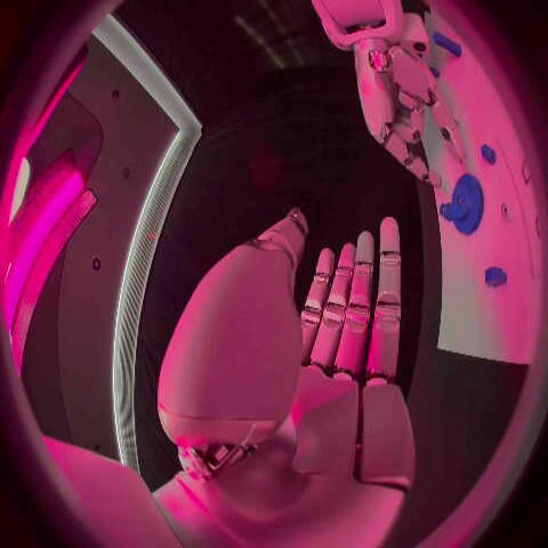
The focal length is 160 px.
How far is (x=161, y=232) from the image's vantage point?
111.7 cm

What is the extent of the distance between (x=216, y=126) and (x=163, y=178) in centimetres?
72.5

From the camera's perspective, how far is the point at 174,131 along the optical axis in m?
1.254

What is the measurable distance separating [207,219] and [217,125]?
1.144 m

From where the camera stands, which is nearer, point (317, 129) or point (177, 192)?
point (317, 129)

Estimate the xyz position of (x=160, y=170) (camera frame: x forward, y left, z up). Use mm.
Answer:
(1144, 1140, 813)

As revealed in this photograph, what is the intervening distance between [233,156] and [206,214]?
1.329ft

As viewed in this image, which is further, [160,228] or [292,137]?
[160,228]

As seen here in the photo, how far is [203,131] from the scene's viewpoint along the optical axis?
1447 mm

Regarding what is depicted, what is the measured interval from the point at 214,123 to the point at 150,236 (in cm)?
123.6

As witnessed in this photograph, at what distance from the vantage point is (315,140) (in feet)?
2.423

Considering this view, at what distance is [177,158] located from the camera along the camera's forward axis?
4.162ft

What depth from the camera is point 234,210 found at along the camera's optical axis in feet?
2.683

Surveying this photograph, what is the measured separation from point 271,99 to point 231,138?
18.85 inches

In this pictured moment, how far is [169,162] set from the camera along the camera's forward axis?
3.981 feet

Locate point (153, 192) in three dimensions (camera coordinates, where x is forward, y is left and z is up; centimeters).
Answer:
(110.1, 114.3, 60.7)

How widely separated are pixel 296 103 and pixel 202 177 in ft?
2.874

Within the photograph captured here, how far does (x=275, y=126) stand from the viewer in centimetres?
90.7

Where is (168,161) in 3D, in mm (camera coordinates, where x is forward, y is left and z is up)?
(1209, 1112, 927)

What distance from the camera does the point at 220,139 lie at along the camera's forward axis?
1164 mm

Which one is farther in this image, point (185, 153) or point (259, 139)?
point (185, 153)
